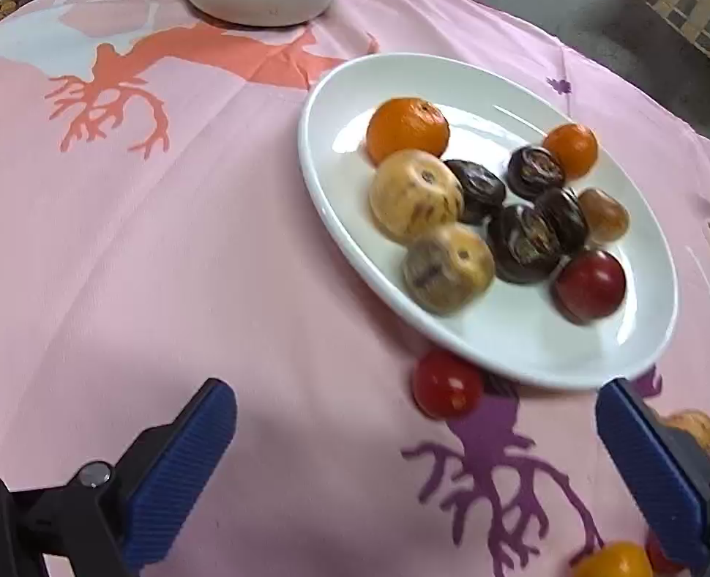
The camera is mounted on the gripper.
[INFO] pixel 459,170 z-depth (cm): 23.1
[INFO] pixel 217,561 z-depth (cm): 13.2
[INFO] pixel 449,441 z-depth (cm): 18.2
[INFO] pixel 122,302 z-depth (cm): 16.9
